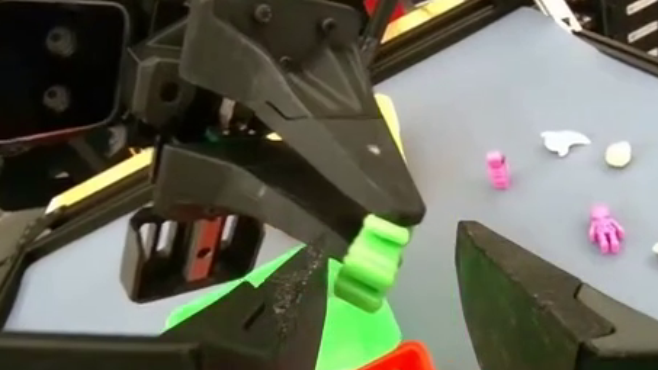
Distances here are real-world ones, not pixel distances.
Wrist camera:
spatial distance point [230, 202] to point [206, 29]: 0.052 m
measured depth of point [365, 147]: 0.122 m
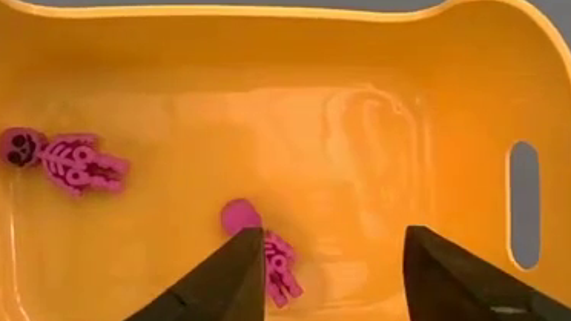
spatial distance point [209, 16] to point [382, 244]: 0.090 m
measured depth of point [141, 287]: 0.150 m
